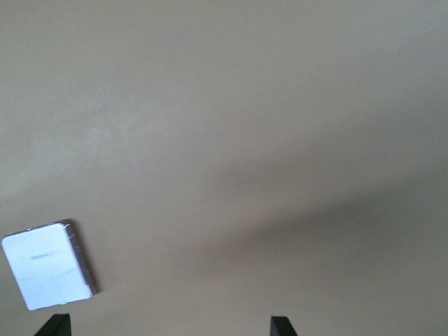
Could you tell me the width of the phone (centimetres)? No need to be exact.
8 cm
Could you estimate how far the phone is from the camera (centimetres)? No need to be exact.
34 cm
